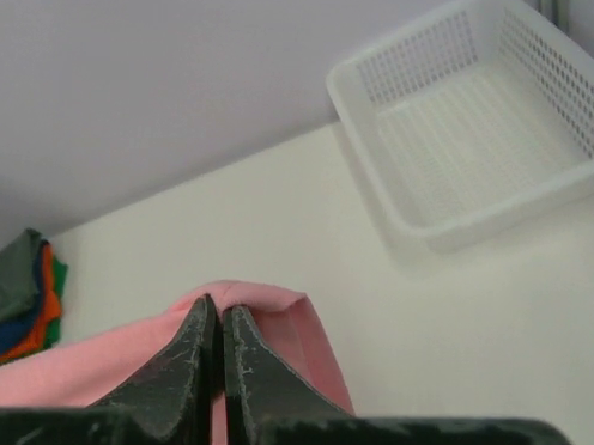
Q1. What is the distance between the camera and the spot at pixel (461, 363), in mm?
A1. About 572 millimeters

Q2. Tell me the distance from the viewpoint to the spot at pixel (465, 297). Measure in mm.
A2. About 614 millimeters

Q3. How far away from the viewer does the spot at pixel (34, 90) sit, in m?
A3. About 0.758 meters

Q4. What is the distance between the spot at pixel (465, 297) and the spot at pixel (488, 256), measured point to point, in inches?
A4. About 2.3 inches

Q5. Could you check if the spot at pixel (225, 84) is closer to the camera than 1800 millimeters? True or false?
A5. True

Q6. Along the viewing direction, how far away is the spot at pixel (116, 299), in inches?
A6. About 32.4 inches

